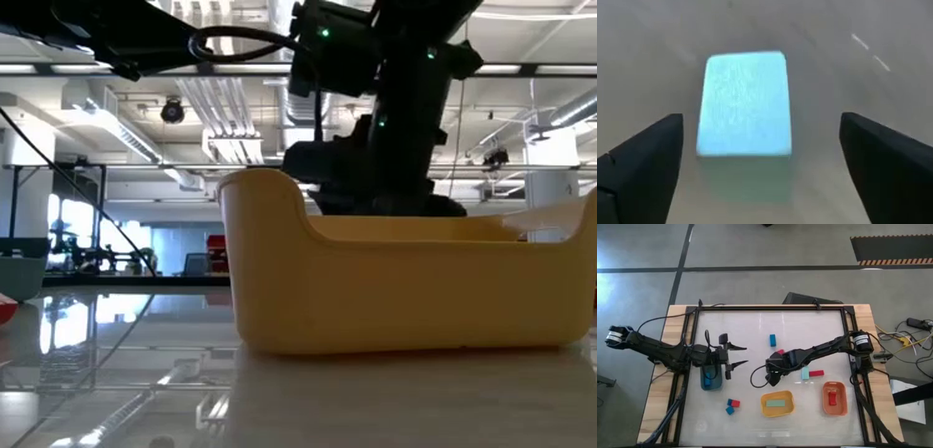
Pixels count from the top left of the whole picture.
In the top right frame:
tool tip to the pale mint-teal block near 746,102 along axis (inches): 0.3
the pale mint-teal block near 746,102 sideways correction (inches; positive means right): -0.3
